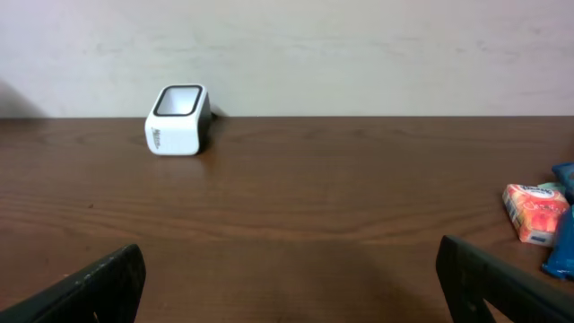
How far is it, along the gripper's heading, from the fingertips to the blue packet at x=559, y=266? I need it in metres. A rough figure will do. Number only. 0.13
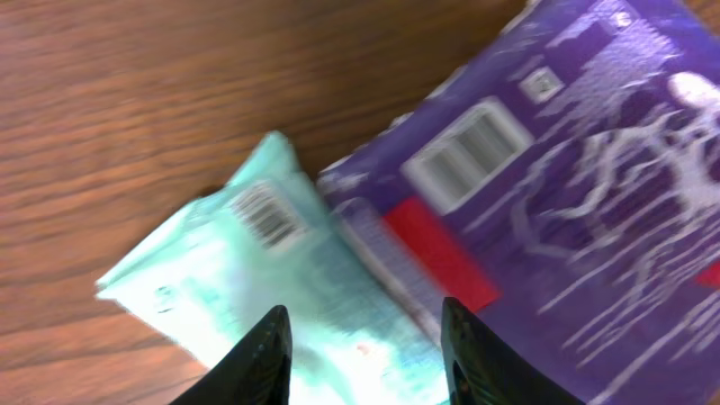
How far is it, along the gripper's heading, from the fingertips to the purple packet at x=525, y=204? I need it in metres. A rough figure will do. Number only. 0.03
